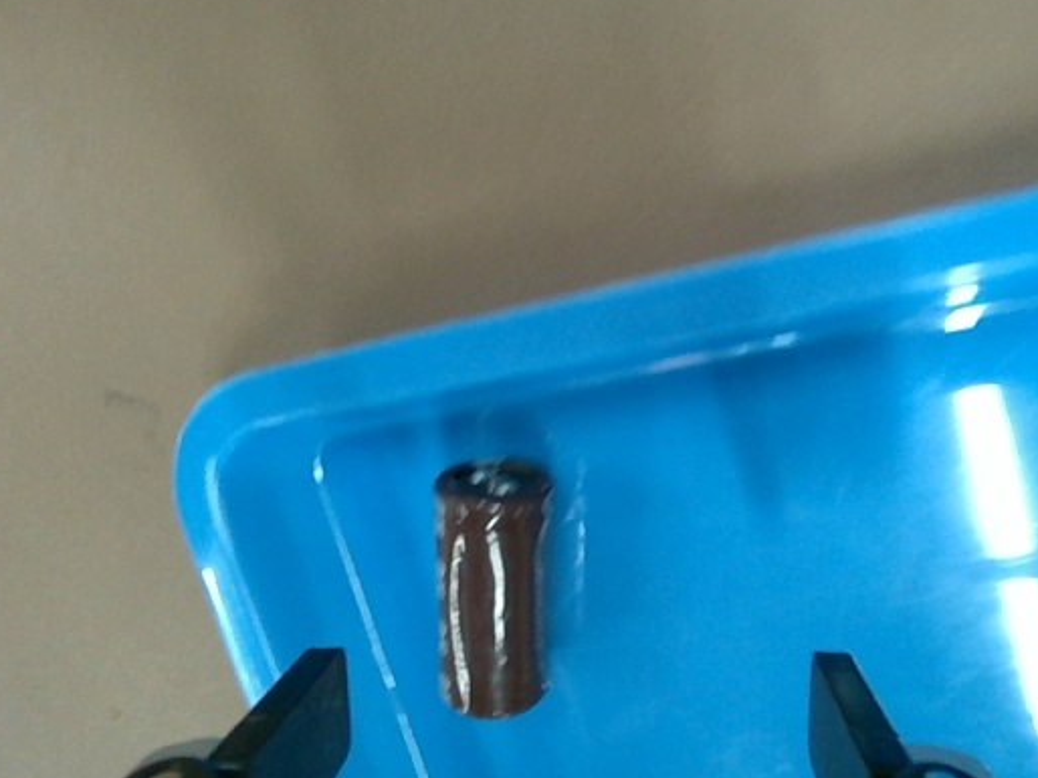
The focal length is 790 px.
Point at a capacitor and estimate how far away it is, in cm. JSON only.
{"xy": [493, 587], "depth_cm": 19.3}
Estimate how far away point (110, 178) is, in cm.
22.2
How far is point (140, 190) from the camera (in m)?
0.220
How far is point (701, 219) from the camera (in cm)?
18.7
